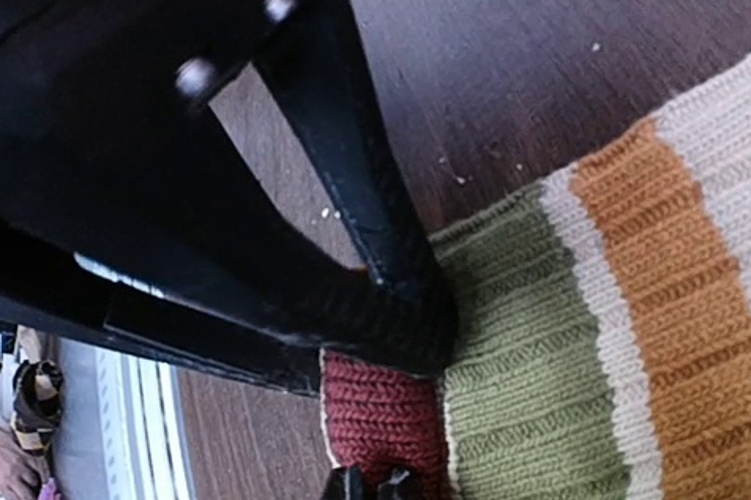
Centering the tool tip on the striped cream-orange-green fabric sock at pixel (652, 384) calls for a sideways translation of 4cm to the right.
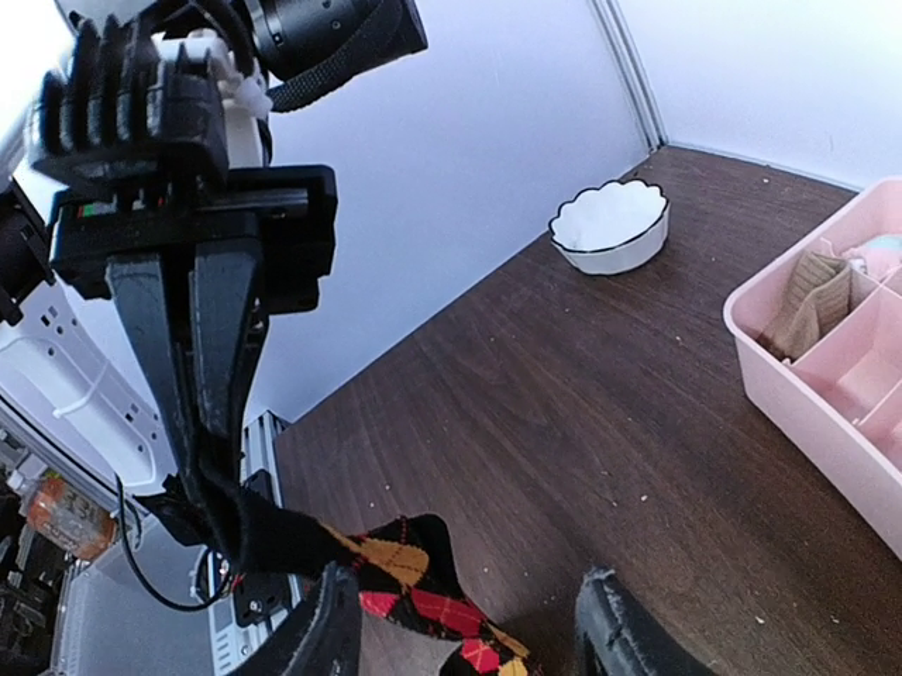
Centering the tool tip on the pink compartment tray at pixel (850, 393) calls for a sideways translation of 28cm to the right.
